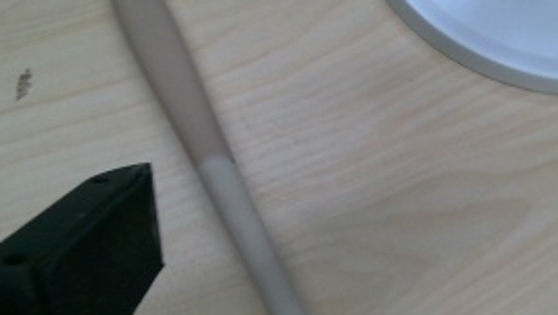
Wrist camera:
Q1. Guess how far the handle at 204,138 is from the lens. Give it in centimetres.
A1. 18.9 centimetres

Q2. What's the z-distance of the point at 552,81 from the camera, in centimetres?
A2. 20.2 centimetres

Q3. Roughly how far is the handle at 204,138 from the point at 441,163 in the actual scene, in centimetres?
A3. 10.5 centimetres

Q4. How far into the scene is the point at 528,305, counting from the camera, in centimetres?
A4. 17.4 centimetres

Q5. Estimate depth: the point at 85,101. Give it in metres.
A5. 0.216 metres

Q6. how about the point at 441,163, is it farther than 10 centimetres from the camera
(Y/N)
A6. Y

